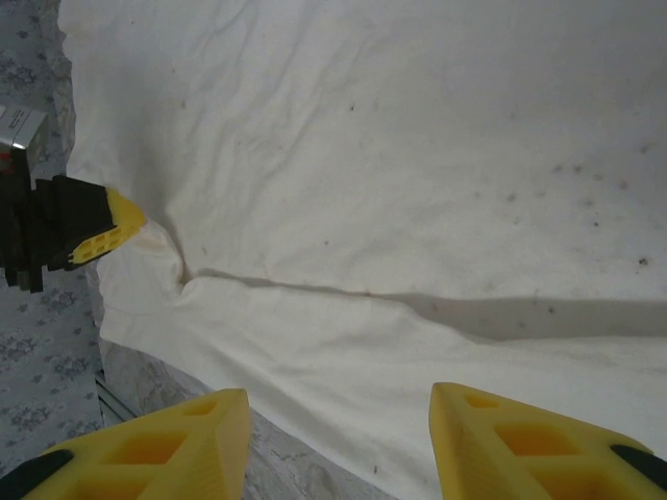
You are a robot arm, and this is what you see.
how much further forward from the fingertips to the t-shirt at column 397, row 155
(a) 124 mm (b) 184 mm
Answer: a
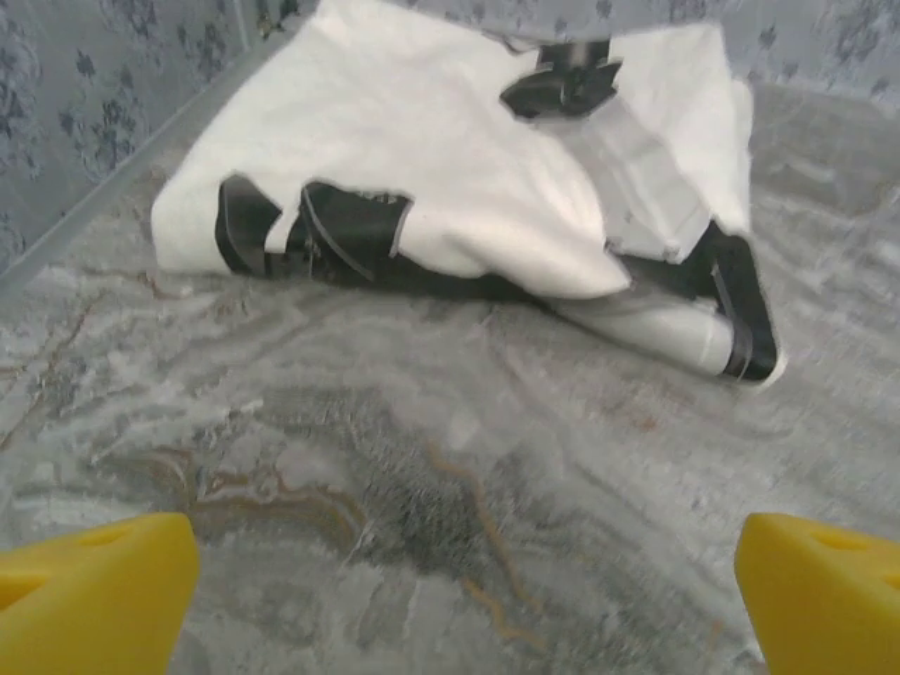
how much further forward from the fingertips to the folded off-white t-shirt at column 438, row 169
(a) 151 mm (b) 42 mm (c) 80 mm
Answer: a
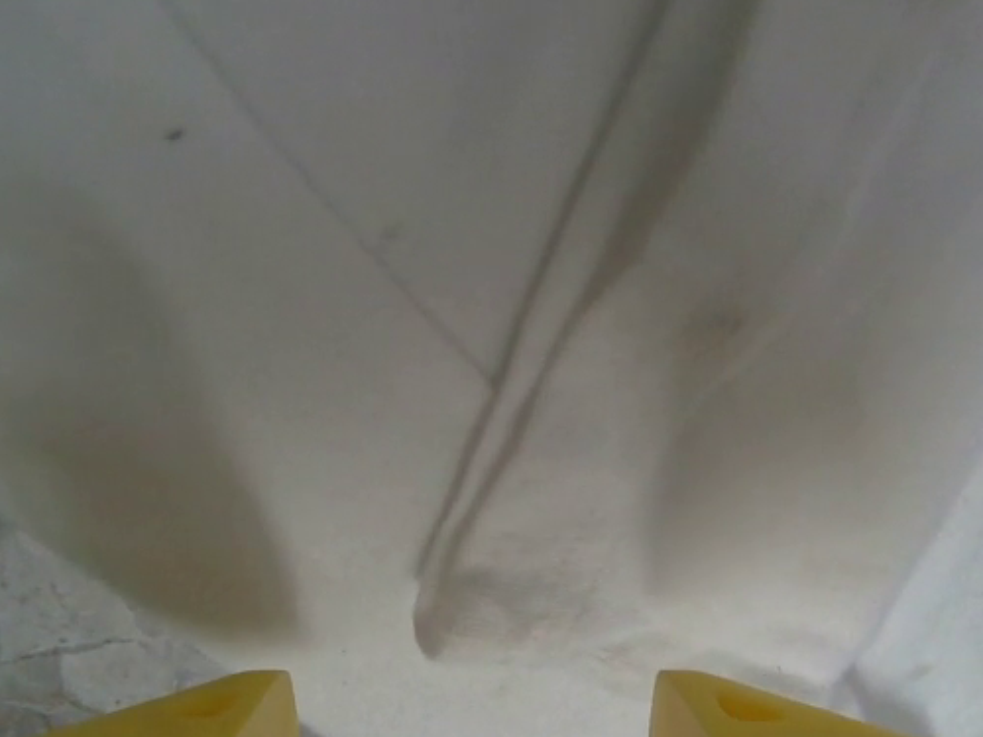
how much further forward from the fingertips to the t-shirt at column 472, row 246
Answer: 17 mm
